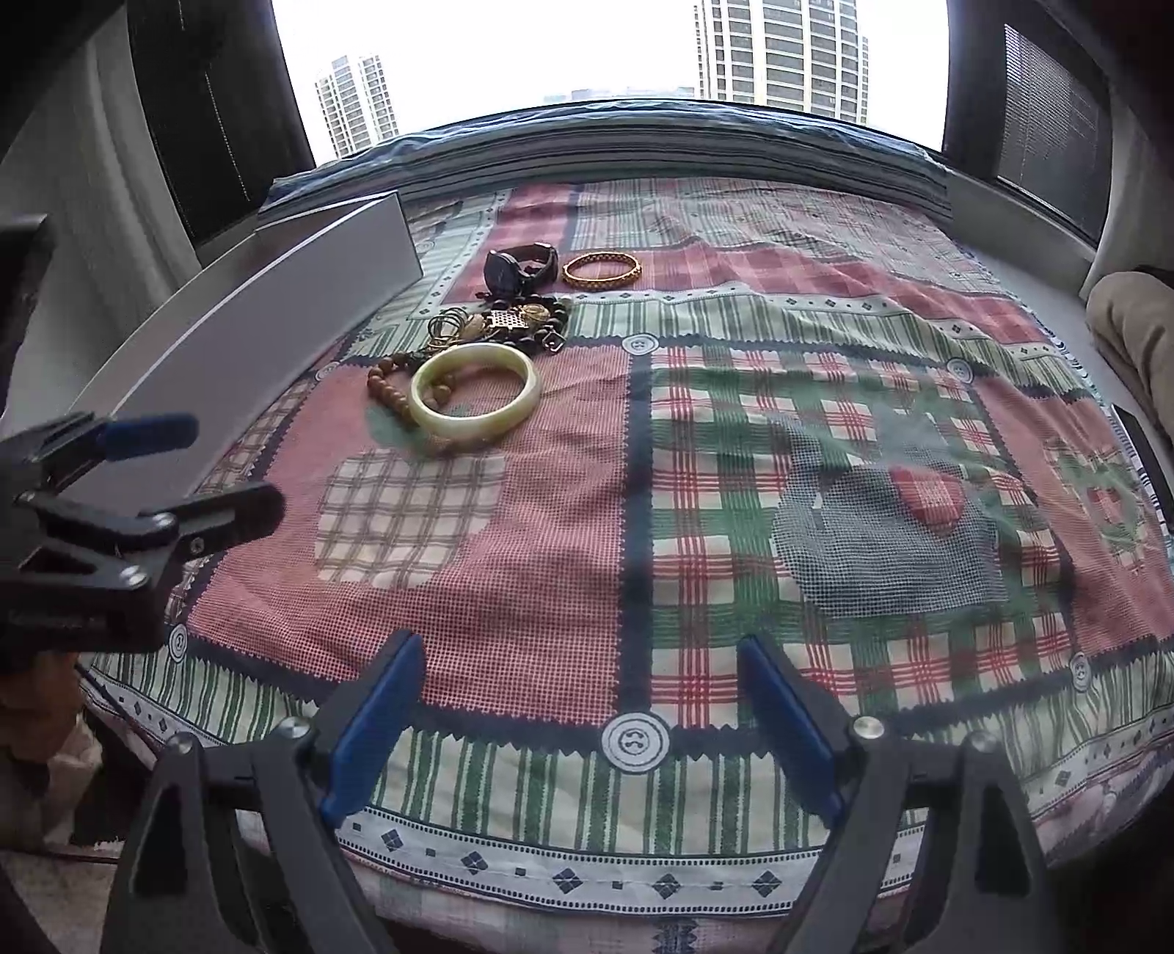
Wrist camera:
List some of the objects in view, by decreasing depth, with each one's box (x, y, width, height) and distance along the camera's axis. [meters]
- black wristwatch: [484, 242, 75, 58]; 0.307 m
- brown bead bracelet: [367, 353, 86, 76]; 0.270 m
- pale jade bangle: [408, 342, 133, 99]; 0.229 m

